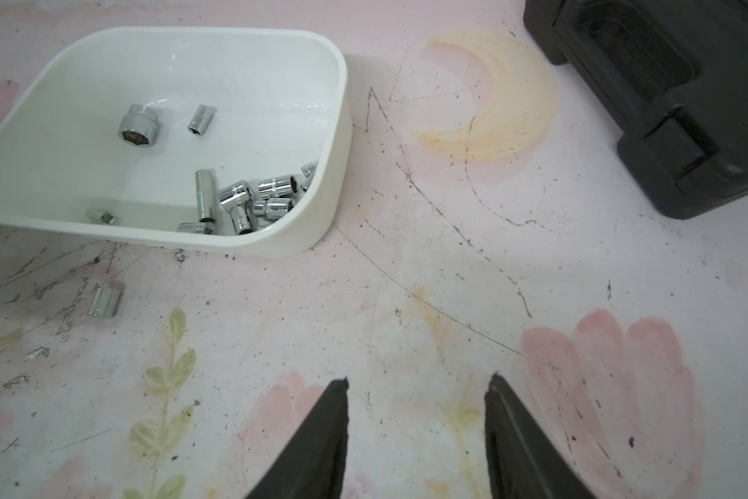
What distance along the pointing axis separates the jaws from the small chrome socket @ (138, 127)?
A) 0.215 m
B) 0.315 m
A) 0.215 m
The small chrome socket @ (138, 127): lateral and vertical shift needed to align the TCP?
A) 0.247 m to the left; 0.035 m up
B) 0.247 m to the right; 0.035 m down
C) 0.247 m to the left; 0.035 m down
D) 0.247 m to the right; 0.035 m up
A) 0.247 m to the left; 0.035 m up
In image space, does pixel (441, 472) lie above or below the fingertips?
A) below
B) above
A) below
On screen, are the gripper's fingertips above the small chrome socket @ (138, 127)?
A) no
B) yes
A) no
